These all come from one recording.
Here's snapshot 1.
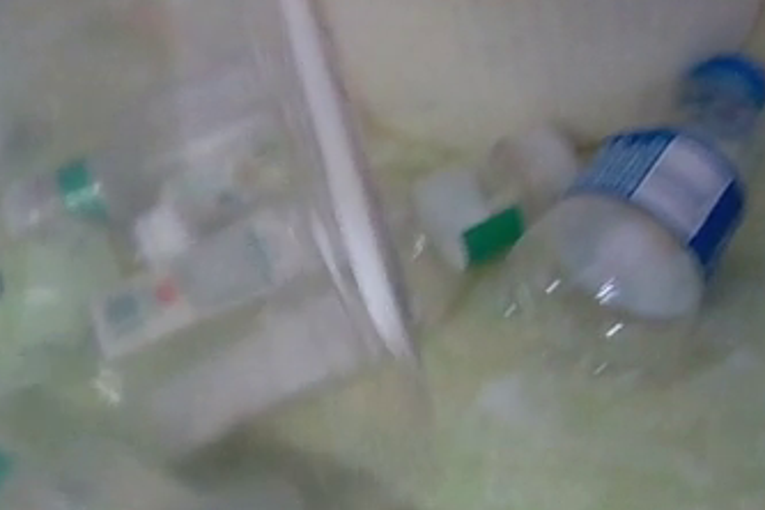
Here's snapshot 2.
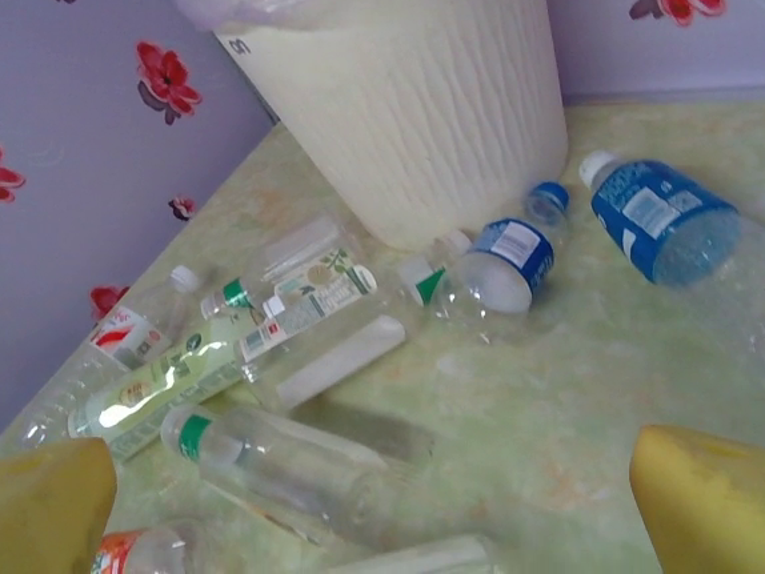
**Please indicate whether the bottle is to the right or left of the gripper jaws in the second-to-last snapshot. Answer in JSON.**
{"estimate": "right"}

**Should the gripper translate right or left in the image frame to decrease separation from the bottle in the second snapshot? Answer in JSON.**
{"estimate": "right"}

